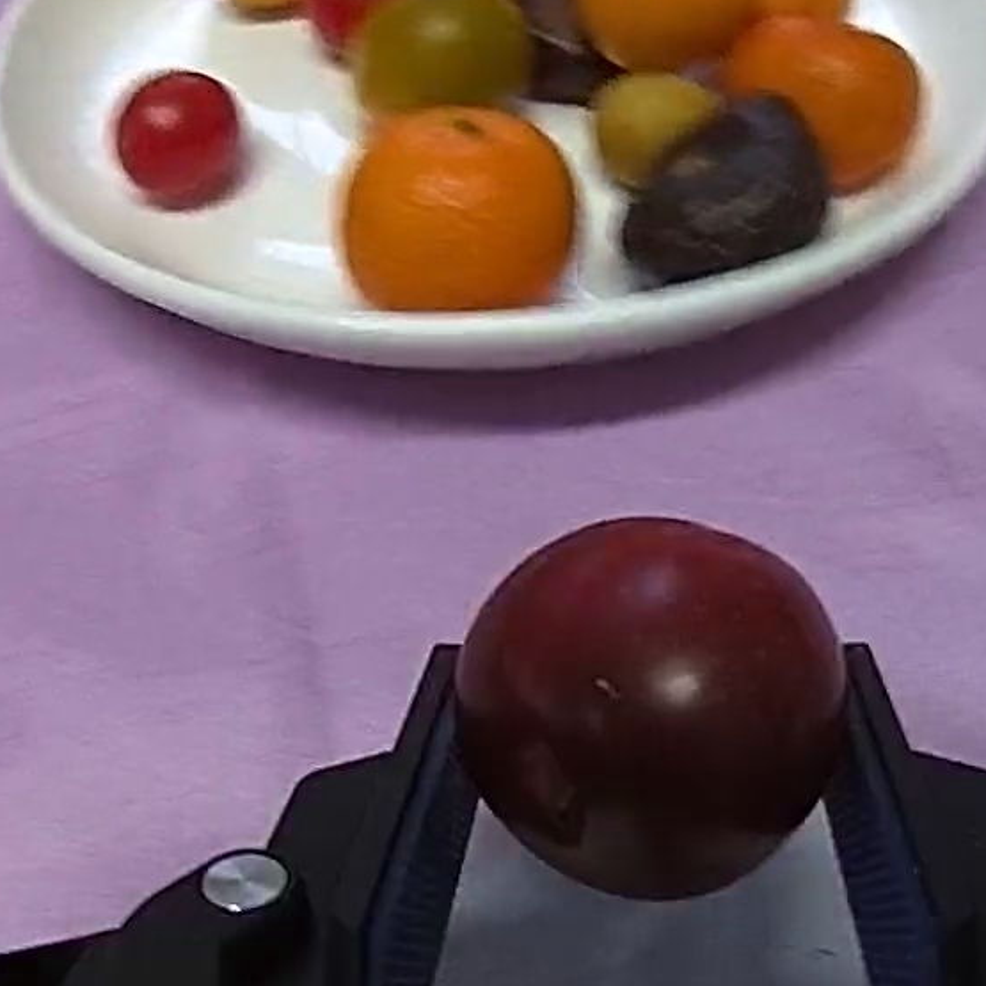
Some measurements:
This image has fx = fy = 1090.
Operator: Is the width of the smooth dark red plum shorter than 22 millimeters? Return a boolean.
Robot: False
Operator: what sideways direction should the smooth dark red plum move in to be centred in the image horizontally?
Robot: Left
